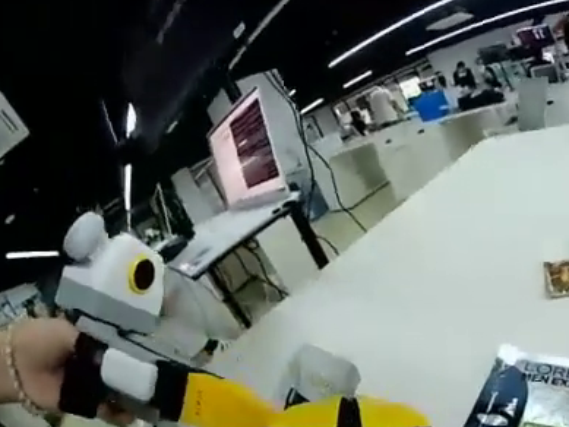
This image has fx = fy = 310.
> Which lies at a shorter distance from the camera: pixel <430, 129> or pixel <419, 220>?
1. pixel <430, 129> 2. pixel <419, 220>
2.
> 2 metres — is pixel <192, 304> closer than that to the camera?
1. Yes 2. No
1.
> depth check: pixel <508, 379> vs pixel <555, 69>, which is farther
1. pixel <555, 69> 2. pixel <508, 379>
1.
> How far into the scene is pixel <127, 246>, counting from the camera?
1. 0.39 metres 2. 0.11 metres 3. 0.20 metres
3.
